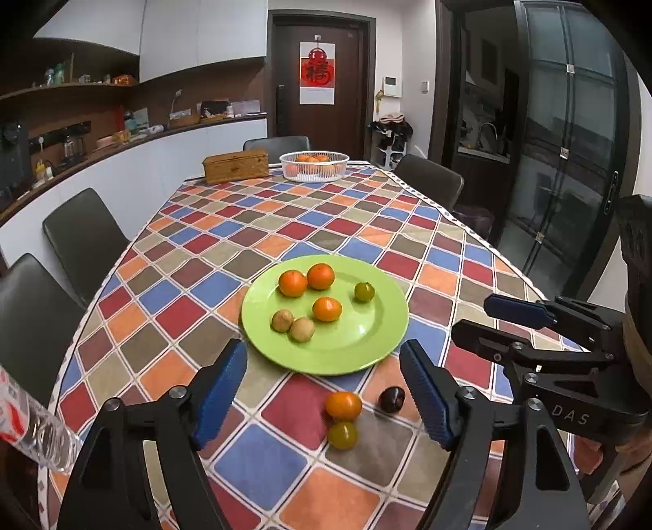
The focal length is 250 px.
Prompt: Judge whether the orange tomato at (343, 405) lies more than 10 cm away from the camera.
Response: yes

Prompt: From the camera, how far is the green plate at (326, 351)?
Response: about 28.1 cm

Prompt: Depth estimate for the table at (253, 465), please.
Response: about 17.8 cm

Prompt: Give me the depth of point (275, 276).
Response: about 37.7 cm

